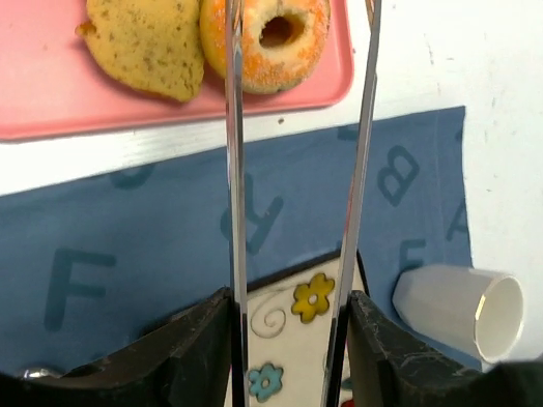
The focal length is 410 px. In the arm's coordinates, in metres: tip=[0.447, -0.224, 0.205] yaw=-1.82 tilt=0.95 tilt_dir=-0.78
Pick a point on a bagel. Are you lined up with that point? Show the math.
Bagel: at (284, 38)
Where the gripper would land if it went straight down: (156, 254)
Offset right in the image ~ 0.083 m
Offset up in the image ~ 0.155 m
Image right, in the arm's axes = (cos(yaw), sin(yaw)) = (cos(-1.82), sin(-1.82)) = (-0.247, -0.969)
Image up, in the arm's axes = (-sin(yaw), cos(yaw)) = (0.969, -0.247)
Move = offset right * image right + offset up * image up = 0.083 * (-0.247, -0.969) + 0.155 * (0.969, -0.247) = (0.130, -0.119) m
Goal = tip + move = (0.447, -0.224) + (0.130, -0.119) = (0.577, -0.343) m
Distance to move = sqrt(0.130**2 + (-0.119)**2) = 0.176 m
Lined up (within 0.02 m)? 0.176 >= 0.02, so no
